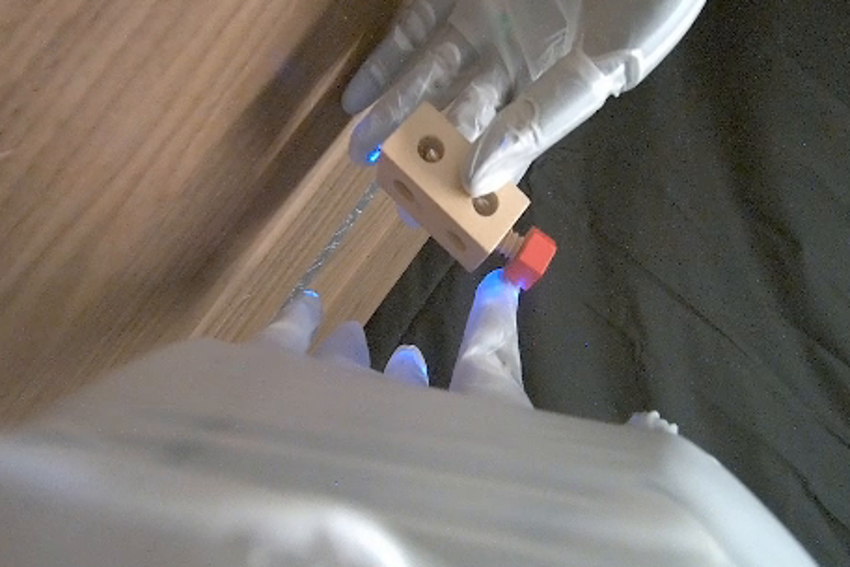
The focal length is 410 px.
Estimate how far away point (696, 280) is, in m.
0.611
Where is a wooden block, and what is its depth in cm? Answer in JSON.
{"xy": [468, 222], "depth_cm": 17.0}
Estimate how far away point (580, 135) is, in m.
0.649
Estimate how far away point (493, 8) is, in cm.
20.2
